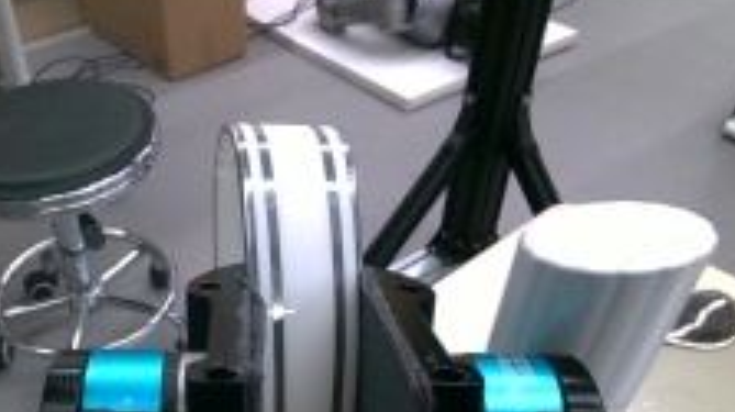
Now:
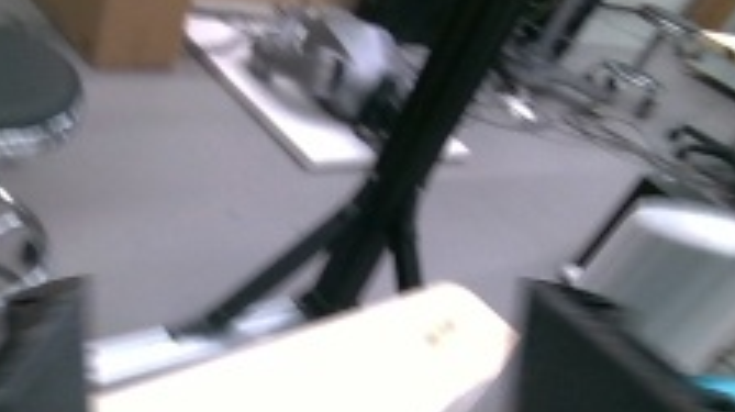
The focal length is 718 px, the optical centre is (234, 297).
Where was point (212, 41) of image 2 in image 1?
[277, 13]
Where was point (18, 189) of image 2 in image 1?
[126, 222]
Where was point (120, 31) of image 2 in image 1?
[184, 37]
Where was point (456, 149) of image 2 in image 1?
[560, 37]
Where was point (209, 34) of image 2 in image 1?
[272, 7]
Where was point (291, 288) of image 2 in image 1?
[422, 236]
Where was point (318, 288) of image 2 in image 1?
[444, 229]
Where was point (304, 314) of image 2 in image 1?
[440, 259]
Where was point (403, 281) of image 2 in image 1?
[534, 200]
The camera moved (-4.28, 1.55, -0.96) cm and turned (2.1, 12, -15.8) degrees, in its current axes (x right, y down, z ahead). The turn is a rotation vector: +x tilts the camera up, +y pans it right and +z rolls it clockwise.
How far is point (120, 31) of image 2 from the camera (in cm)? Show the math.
In image 1: (184, 37)
Lens distortion: small
Without the rotation = (184, 37) rotated by (-2.1, -12, 15.8) degrees = (104, 35)
Shift in x = 104 - 120 = -16 px
Pixels from centre = 104 - 234 = -130 px
Depth = (focal length × move right - pixels from centre × move ahead) / shift = (718 × (-4.28) - (-130) × (-0.96)) / (-16) = (-3073.04 - 124.8) / (-16) = -3197.84 / (-16) = 199.9 cm
